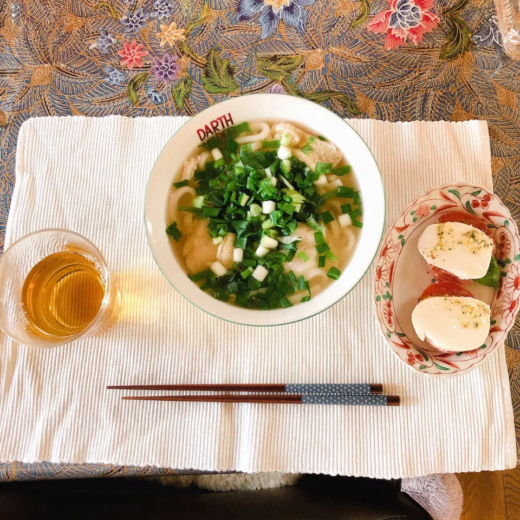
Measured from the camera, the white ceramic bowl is 18 inches away.
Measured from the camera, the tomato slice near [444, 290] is 17 inches away.
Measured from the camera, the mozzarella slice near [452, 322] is 16 inches away.
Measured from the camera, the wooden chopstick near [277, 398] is 17 inches away.
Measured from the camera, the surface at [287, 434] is 17 inches away.
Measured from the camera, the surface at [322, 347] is 17 inches away.
